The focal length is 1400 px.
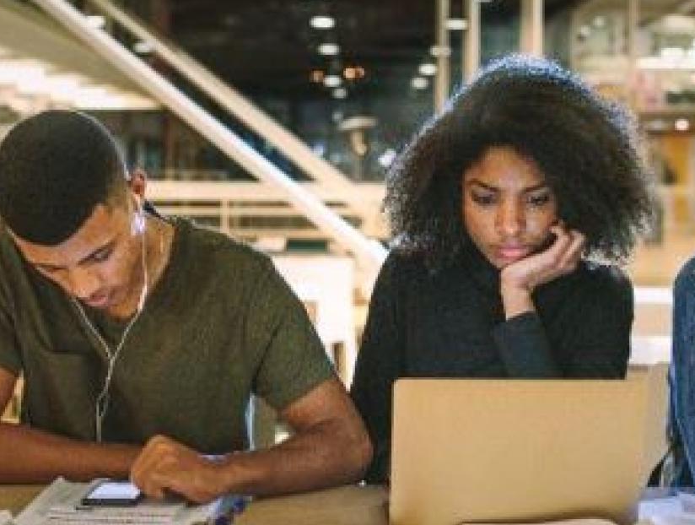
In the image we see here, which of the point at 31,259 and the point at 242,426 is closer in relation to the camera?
the point at 31,259

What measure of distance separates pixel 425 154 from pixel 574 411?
0.81 m

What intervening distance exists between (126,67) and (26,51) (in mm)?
3787

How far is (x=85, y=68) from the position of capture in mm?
9535

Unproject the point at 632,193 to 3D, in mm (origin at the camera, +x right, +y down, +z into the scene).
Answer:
(438, -106, 2158)

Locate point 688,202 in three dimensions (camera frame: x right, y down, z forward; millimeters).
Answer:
(2937, -519, 12064)

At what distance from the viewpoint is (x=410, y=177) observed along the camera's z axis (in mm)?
2212

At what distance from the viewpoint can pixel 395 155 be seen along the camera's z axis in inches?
91.2

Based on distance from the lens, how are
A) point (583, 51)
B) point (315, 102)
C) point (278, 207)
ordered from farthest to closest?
point (583, 51) → point (315, 102) → point (278, 207)

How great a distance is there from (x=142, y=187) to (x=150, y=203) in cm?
19

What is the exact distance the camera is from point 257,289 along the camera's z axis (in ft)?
6.45

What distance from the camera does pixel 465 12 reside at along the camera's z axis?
39.3 ft

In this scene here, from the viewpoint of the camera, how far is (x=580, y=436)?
1467 millimetres

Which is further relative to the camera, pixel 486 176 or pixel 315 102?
pixel 315 102

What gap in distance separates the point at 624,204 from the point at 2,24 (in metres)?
7.01

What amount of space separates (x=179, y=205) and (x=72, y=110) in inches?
231

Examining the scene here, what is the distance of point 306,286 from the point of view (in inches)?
186

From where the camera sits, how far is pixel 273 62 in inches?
471

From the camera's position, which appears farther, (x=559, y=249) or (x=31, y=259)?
(x=559, y=249)

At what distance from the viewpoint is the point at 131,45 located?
710cm

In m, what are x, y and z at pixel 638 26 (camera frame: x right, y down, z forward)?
(2.78, -2.25, 13.44)

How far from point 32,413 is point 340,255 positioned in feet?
15.5

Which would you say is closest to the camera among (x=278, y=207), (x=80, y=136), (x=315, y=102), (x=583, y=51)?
(x=80, y=136)
